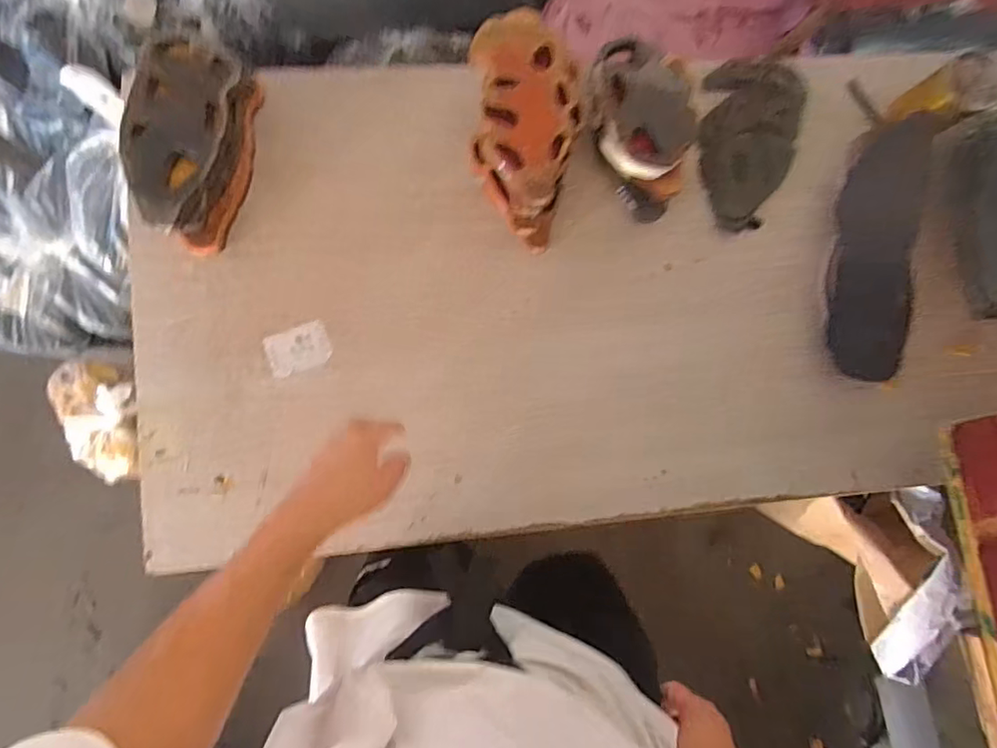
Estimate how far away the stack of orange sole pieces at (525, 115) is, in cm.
63.0
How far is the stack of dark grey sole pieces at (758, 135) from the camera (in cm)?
72.9
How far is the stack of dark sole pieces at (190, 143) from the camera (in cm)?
61.5
